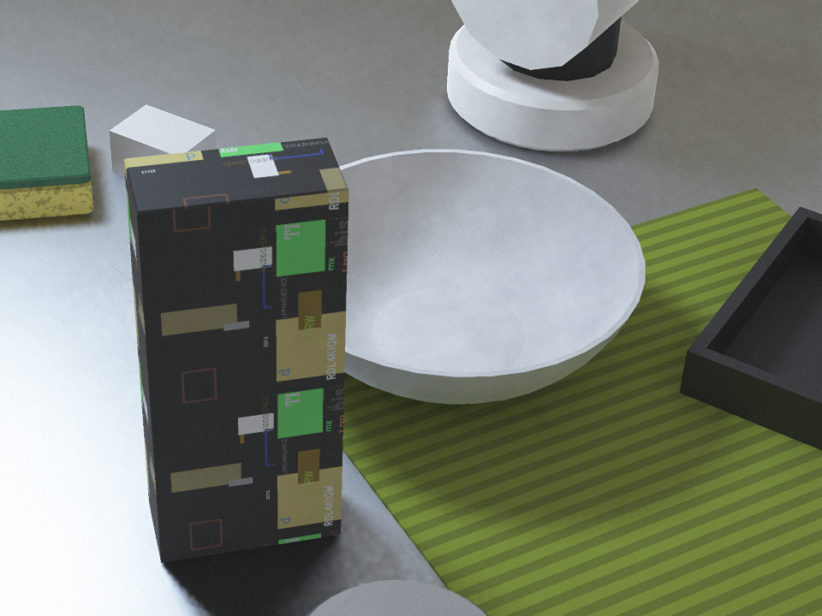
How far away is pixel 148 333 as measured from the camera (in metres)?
0.663

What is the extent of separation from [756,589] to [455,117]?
1.316ft

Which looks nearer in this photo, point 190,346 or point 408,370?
point 190,346

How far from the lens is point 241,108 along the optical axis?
1.039 metres

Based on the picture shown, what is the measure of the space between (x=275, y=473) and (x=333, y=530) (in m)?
0.048

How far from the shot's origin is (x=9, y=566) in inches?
29.02

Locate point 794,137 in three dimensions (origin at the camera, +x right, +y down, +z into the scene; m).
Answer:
(0.233, -0.104, 1.039)

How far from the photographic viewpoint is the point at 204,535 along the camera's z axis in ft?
2.420

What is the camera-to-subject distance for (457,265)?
0.905m

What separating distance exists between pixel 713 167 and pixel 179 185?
0.454 meters

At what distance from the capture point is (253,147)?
66.5 centimetres

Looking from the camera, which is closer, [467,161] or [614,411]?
[614,411]

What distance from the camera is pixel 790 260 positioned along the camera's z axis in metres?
0.923

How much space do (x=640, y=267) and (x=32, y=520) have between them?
310 mm

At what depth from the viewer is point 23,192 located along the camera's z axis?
36.44 inches

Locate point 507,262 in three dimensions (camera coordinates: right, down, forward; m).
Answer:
(0.051, -0.024, 0.902)

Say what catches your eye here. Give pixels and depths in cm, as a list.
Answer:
- bowl (479, 275): 90.2 cm

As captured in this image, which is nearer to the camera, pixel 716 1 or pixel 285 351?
pixel 285 351
